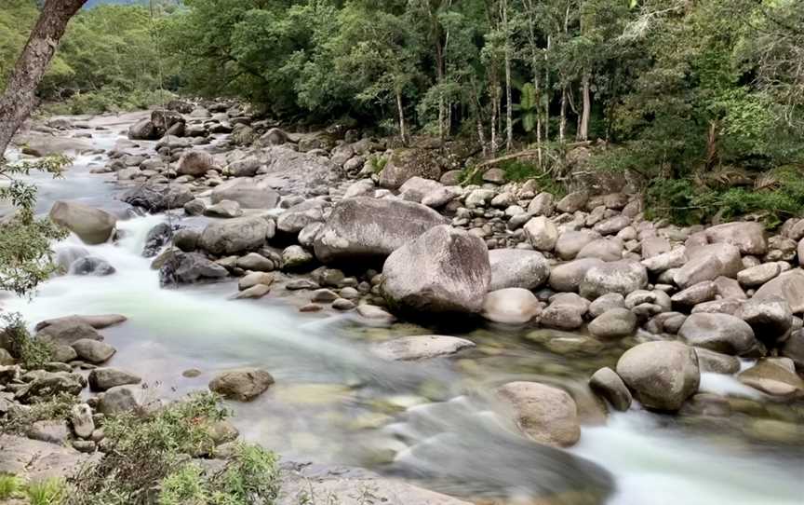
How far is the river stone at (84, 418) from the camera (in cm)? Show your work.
Edge pixels: (79, 403), (85, 438)
Physical span: about 36.3 cm
Apparent span = sqrt((85 - 79)^2 + (438 - 403)^2) = 36 px
Focal length: about 600 px
Distance from the camera = focal length * physical span / apparent span = 600 * 36.3 / 36 = 605.0 cm
